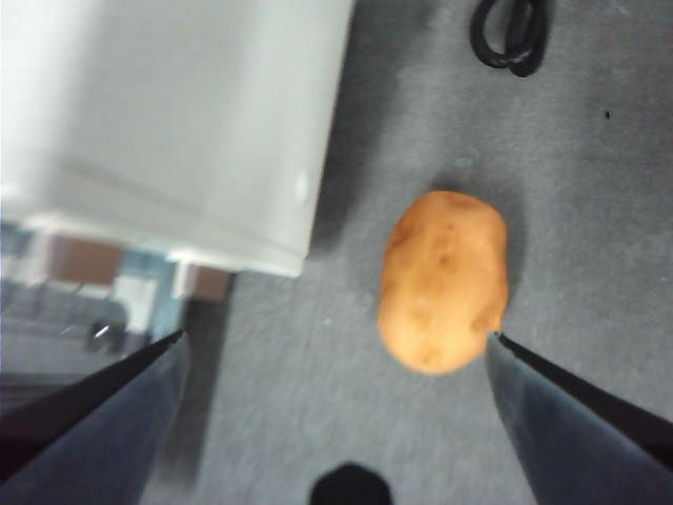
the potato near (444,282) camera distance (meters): 0.23
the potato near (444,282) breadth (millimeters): 63
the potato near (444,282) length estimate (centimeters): 9
